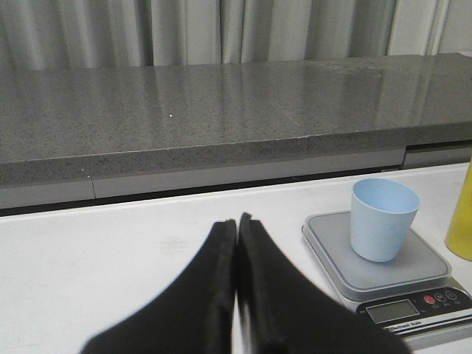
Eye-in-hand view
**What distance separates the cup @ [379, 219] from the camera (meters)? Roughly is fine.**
Roughly 0.41 m from the viewpoint.

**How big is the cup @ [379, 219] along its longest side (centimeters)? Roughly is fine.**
I make the cup @ [379, 219] about 10 cm.

